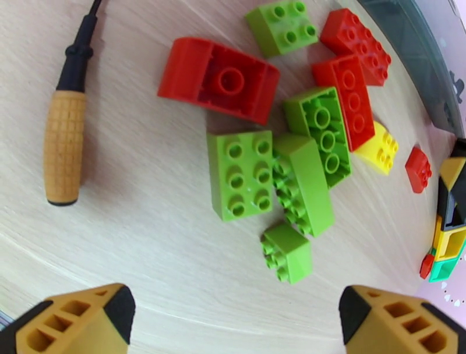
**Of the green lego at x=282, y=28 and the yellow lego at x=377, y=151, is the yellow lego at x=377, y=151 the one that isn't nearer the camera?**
yes

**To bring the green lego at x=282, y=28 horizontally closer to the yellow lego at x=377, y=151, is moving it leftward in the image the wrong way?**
yes

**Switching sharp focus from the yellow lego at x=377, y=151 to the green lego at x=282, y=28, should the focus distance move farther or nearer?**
nearer

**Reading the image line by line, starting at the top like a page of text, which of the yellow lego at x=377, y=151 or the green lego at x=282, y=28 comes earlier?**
the green lego

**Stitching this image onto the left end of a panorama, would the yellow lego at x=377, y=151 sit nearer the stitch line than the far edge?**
yes

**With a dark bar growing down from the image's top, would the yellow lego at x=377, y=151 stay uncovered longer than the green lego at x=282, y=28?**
yes

